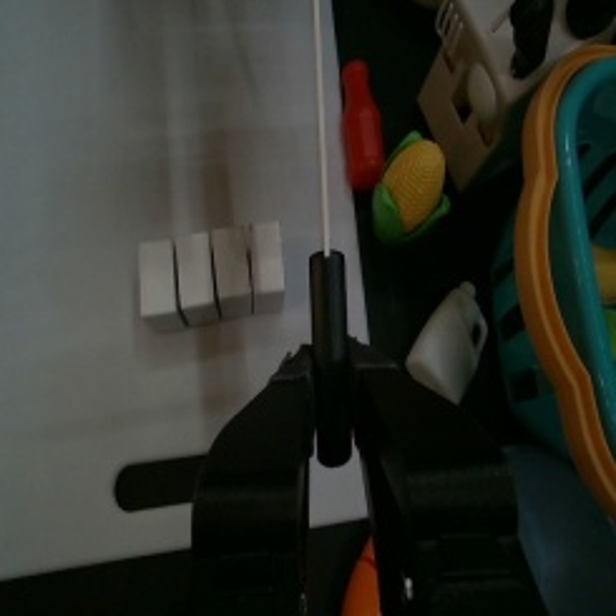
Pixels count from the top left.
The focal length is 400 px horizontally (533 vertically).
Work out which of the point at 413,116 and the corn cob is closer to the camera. the corn cob
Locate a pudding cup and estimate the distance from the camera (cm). I don't see the pudding cup anywhere in the frame.
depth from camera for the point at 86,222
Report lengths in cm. roughly 29.6 cm
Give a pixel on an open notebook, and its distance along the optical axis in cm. There isn't an open notebook in this view.
